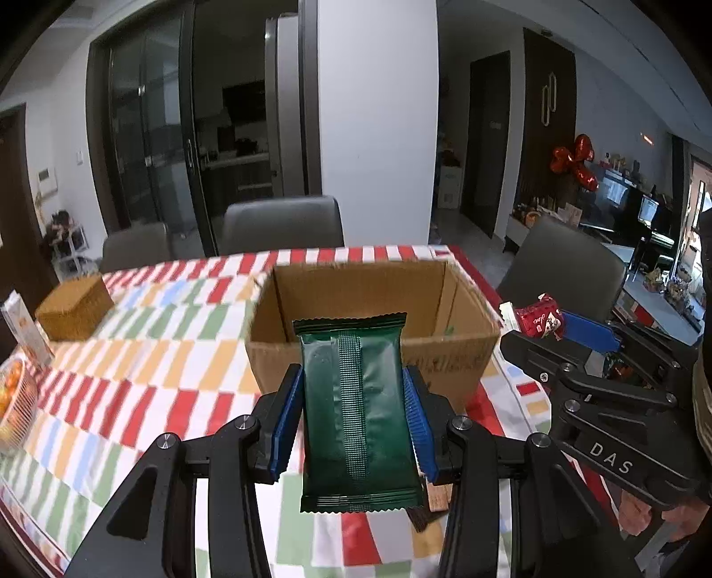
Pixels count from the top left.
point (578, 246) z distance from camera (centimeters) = 57.1
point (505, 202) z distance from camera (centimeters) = 230.2
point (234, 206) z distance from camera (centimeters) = 77.3
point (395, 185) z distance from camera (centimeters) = 134.7
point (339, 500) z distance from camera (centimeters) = 9.3
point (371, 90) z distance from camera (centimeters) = 103.6
